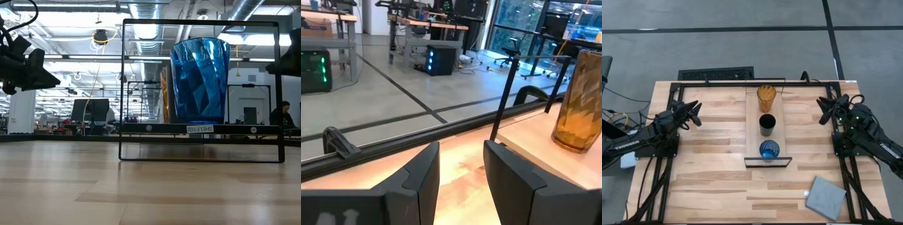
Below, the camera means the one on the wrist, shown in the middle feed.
[request] Quick one: fingertip distance to the amber tumbler at <593, 99> in mm?
[reply] 285
